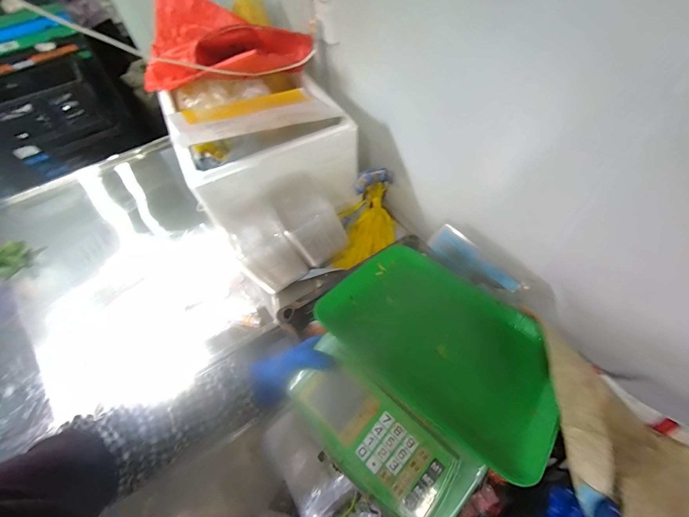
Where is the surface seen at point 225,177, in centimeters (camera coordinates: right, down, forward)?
(-27.7, -18.9, 72.6)

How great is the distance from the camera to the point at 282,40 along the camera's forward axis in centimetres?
91.3

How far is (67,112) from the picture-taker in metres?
1.42

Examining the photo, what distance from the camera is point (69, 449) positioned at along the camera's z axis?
1.087 ft

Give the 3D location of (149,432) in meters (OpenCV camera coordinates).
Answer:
(-0.229, 0.205, 0.365)

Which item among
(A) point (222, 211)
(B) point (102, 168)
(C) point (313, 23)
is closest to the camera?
(A) point (222, 211)

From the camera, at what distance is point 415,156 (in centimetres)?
90.0

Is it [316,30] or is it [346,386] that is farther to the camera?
[316,30]

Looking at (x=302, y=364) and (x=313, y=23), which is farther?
(x=313, y=23)

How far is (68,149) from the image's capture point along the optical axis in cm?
143.2

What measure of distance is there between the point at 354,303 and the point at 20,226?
4.592 ft

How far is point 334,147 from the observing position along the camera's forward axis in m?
0.80

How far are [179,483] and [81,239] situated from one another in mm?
914

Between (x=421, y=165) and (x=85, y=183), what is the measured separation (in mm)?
1256

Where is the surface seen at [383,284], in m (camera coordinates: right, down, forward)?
(0.060, 0.040, 0.477)

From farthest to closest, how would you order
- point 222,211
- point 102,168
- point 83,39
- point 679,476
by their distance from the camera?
point 83,39 > point 102,168 > point 222,211 > point 679,476

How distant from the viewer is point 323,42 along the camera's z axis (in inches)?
34.56

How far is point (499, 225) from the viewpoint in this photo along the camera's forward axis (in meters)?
0.93

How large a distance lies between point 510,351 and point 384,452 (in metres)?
0.22

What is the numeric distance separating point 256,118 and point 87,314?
0.69m

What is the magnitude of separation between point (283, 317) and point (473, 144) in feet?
2.29

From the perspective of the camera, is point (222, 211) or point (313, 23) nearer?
point (222, 211)

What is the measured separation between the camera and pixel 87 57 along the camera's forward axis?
62.73 inches
